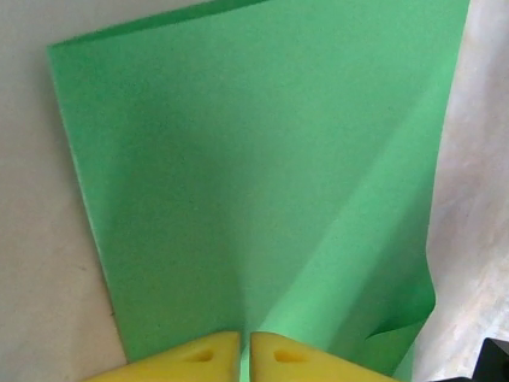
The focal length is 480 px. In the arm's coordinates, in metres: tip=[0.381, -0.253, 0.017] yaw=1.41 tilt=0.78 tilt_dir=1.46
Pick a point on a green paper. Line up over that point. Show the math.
Green paper: pixel (253, 130)
Where the gripper would land: (236, 350)
Gap right in the image ≈ 0.002 m
Gap up in the image ≈ 0.046 m
Image right, in the arm's axes = (cos(yaw), sin(yaw)) = (cos(1.41), sin(1.41)) = (0.160, 0.987)
Image up, in the arm's axes = (-sin(yaw), cos(yaw)) = (-0.987, 0.160)
Move = gap right × image right + gap up × image up = 0.002 × (0.160, 0.987) + 0.046 × (-0.987, 0.160) = (-0.045, 0.009) m
Target = tip + move = (0.381, -0.253) + (-0.045, 0.009) = (0.336, -0.244) m
Distance to move = √((-0.045)² + 0.009²) = 0.046 m
Lined up to begin with (within 0.02 m)? 0.046 ≥ 0.02, so no
